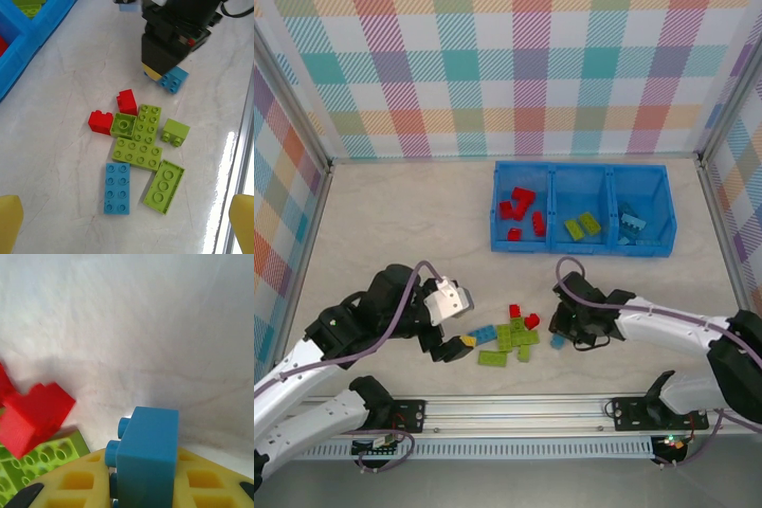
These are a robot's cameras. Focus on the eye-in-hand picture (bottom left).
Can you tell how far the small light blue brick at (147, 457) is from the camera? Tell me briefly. It's about 6.3 cm away.
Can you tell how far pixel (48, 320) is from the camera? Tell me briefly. It's about 11.6 cm away.
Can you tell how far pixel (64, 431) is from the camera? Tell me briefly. It's about 13.9 cm away.
